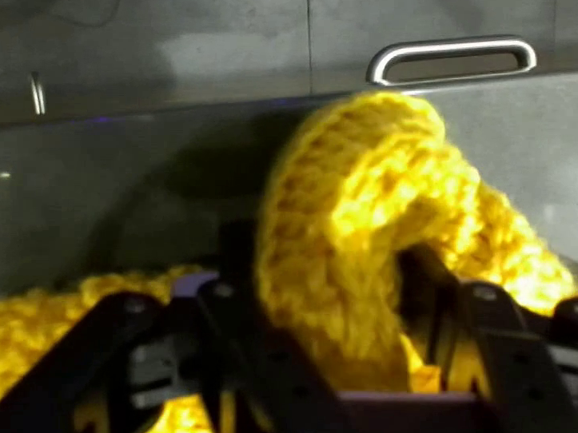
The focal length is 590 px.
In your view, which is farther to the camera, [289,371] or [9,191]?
[9,191]

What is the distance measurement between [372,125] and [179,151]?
0.174 feet

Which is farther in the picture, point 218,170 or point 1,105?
point 1,105

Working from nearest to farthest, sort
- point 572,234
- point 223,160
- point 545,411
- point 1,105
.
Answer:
point 545,411, point 223,160, point 572,234, point 1,105

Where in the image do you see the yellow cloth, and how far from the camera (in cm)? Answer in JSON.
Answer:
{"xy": [334, 221], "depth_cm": 14.6}

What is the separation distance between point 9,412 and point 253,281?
63 mm

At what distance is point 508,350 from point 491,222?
7.0cm

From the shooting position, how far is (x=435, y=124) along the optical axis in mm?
170

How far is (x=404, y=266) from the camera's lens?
157 mm

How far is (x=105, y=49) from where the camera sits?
97.9 centimetres

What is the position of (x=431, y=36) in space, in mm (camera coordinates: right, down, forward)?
(289, -372, 1247)

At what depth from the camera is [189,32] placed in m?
1.03

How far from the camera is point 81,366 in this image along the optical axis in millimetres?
96

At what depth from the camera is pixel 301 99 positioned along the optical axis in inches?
6.83

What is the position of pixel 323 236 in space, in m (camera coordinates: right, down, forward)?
(0.008, 0.005, 0.145)

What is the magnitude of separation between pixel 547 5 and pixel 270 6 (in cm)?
65.1

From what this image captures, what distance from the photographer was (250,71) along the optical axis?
1.10m

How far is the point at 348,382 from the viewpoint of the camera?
13.7 cm
